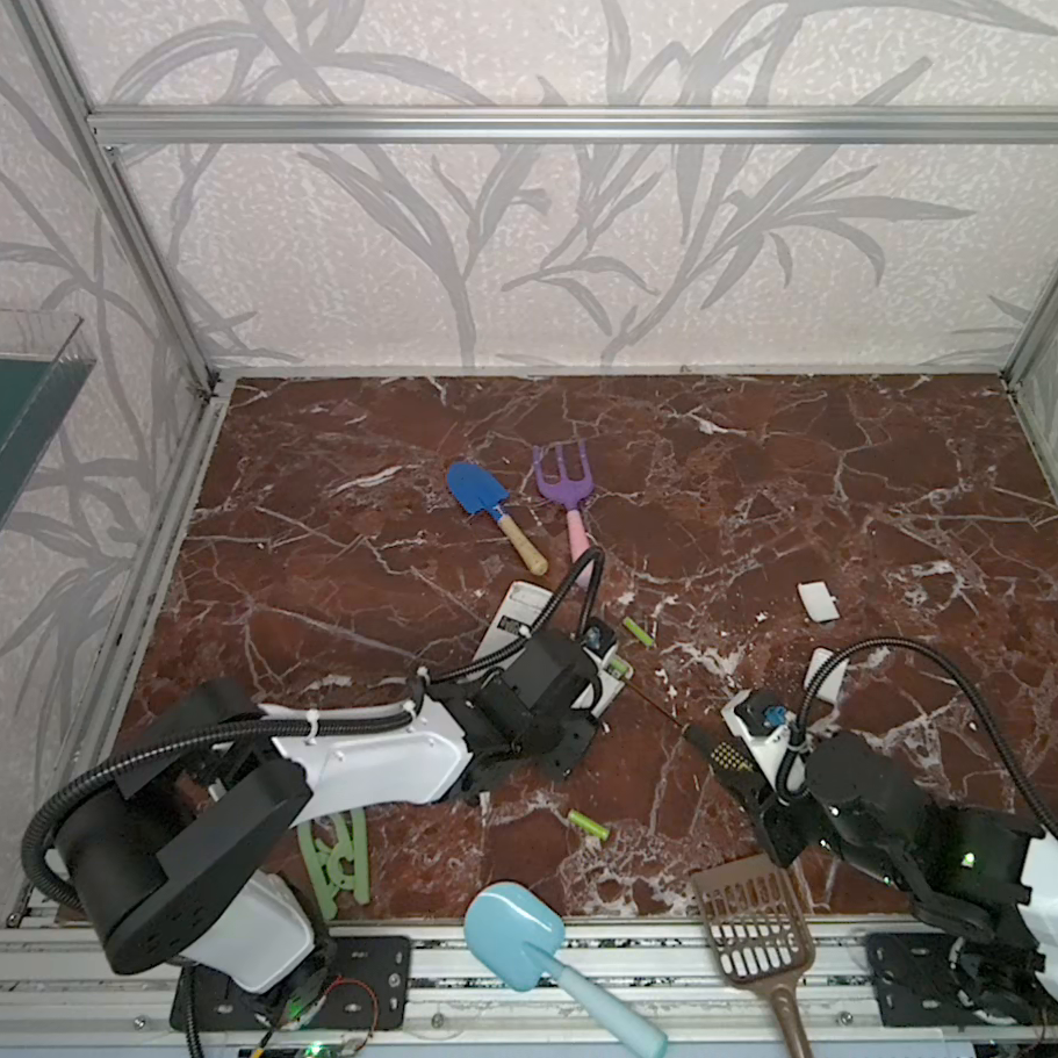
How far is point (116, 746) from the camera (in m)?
0.90
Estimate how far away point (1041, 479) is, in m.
1.14
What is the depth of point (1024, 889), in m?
0.58
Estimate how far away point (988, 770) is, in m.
0.89
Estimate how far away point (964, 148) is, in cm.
102.9
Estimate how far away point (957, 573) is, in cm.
103.6
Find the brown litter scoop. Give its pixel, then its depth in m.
(756, 911), 0.794 m
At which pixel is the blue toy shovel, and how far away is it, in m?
(474, 488), 1.140 m
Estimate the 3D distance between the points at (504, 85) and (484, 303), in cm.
32.1
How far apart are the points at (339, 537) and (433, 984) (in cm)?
50.6
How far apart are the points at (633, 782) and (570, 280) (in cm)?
64.7
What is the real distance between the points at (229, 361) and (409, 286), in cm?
31.9
